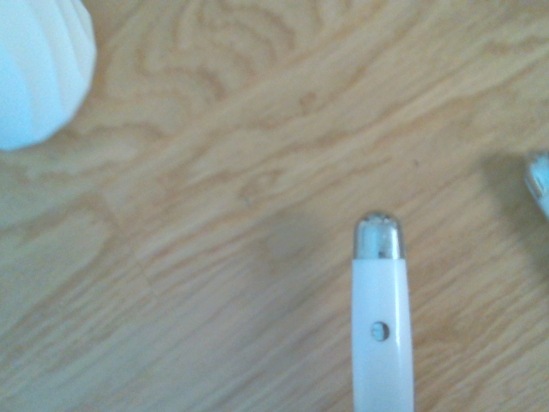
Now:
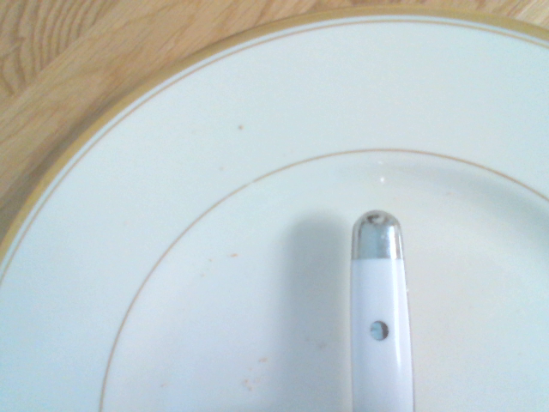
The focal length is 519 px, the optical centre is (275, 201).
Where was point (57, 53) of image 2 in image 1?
out of view
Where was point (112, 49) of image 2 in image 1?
out of view
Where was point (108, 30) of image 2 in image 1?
out of view
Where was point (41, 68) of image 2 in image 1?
out of view
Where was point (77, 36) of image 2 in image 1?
out of view
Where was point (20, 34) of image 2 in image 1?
out of view
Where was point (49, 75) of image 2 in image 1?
out of view
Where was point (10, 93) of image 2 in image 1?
out of view
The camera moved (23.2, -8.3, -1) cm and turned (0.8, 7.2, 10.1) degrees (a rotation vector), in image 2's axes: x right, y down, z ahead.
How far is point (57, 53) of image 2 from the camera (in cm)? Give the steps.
Match in image 1: out of view, so can't triangulate
Depth: about 19.9 cm
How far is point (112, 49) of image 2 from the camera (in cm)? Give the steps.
Match in image 1: out of view, so can't triangulate
Depth: about 19.7 cm
